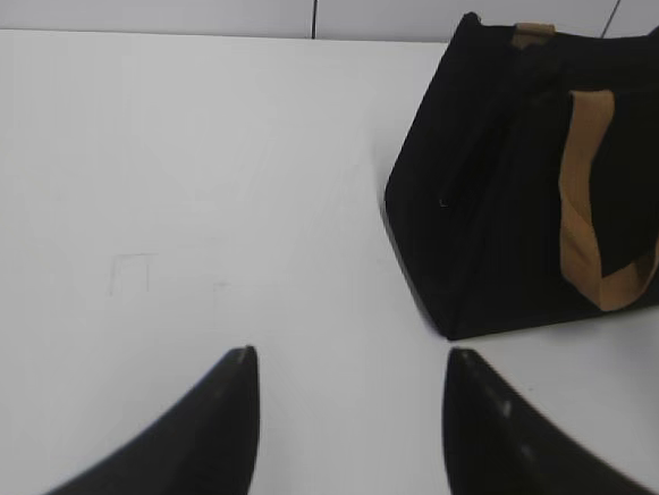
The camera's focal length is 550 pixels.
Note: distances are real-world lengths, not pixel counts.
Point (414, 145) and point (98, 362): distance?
276 millimeters
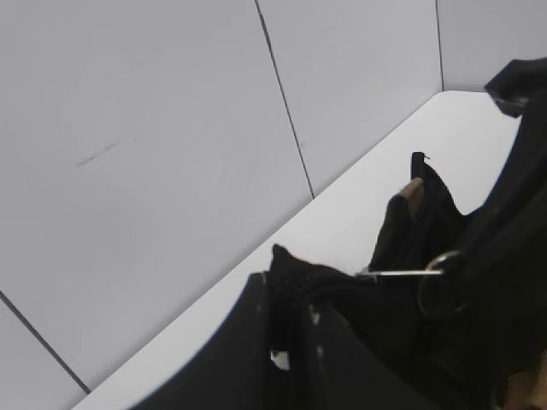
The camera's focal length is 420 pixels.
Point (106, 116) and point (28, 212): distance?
112 millimeters
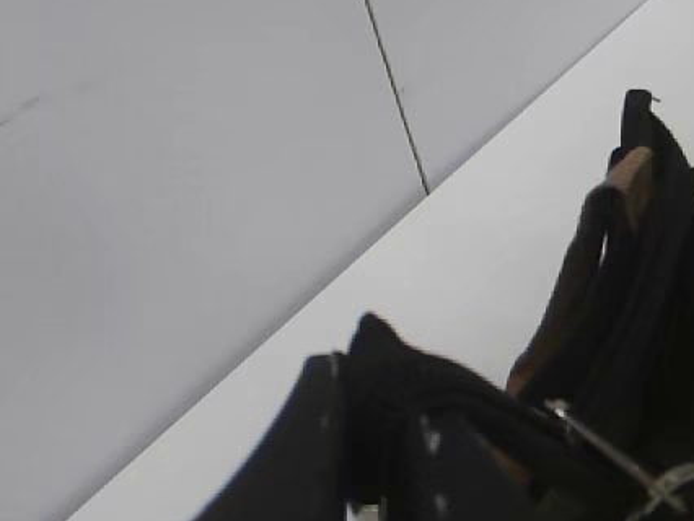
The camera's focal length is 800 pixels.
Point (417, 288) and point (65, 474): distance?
242 millimeters
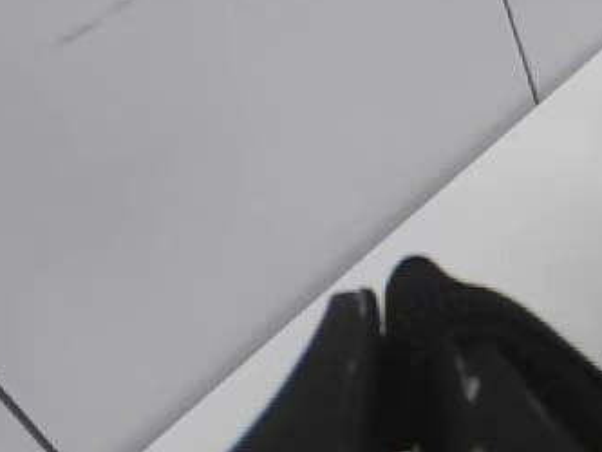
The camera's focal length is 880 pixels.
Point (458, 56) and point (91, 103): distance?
236 millimeters
